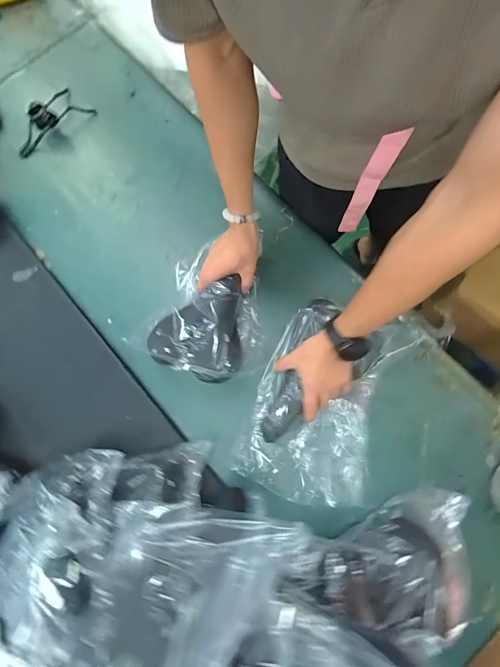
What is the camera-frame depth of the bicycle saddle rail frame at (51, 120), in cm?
73.7
